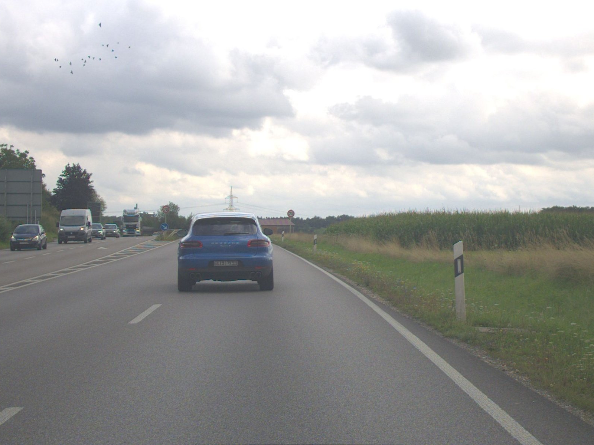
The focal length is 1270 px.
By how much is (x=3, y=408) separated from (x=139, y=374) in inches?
75.7

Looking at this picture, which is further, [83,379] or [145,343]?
[145,343]

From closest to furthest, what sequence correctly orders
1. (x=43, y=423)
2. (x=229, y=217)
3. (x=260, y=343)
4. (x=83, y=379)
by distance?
(x=43, y=423) → (x=83, y=379) → (x=260, y=343) → (x=229, y=217)

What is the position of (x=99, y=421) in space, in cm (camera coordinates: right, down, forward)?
(-141, 142, 913)

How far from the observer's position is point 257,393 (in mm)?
10442

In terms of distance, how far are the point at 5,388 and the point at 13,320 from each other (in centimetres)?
801

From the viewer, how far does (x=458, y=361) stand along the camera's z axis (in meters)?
12.5

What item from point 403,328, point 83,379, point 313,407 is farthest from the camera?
point 403,328

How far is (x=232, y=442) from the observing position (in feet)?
27.2

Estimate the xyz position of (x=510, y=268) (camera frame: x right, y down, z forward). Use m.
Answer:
(5.10, 1.09, 30.37)

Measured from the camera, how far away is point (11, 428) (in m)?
8.90

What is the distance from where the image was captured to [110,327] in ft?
55.5

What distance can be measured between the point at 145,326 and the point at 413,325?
3.53m

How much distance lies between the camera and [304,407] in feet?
31.6

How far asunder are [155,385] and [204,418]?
6.18 feet

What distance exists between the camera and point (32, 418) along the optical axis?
932cm

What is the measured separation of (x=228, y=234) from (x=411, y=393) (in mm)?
13999

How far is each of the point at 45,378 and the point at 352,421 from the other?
12.3 feet

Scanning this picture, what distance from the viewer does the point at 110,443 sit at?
8.28 m

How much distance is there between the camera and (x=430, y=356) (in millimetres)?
12954

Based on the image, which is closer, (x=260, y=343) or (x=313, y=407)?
(x=313, y=407)

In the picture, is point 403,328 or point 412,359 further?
point 403,328

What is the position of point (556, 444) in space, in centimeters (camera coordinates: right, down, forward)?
(164, 140, 804)
